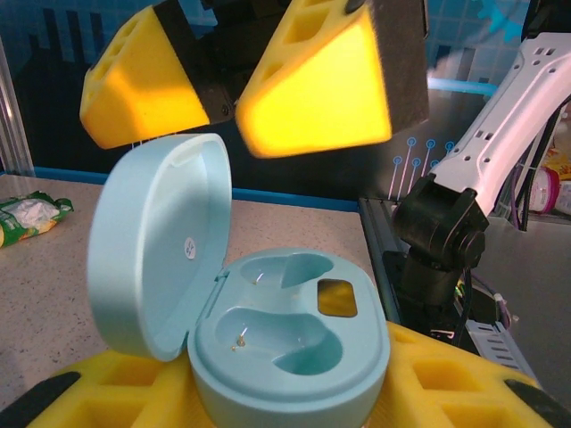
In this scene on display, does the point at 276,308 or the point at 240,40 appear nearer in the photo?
the point at 276,308

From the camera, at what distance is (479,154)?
35.2 centimetres

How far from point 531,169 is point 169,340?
0.713 metres

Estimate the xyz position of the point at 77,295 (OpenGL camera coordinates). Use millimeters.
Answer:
(-239, -94, -395)

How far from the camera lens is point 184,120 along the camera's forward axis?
0.169m

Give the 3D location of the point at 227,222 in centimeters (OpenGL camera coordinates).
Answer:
(-1.7, -0.3, -10.0)

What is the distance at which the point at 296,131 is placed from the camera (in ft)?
0.279

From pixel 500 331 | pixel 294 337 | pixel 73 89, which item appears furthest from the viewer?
pixel 73 89

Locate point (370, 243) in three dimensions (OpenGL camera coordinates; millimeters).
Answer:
(136, -48, -553)

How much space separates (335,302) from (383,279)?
412mm

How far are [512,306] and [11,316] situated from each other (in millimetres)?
587

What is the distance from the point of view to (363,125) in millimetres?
88

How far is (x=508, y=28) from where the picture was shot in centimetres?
57.6

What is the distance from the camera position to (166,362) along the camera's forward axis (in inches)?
2.56

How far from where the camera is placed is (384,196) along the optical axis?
0.716 m

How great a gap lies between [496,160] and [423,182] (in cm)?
7.2

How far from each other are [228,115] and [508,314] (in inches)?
16.59

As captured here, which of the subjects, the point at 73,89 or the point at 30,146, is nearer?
the point at 73,89

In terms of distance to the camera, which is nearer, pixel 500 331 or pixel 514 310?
pixel 500 331

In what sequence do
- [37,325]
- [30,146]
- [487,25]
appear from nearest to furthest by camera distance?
[37,325] < [487,25] < [30,146]

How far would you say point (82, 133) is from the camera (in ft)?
2.335

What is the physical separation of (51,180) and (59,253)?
28.9cm

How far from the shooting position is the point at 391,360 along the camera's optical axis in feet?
0.214
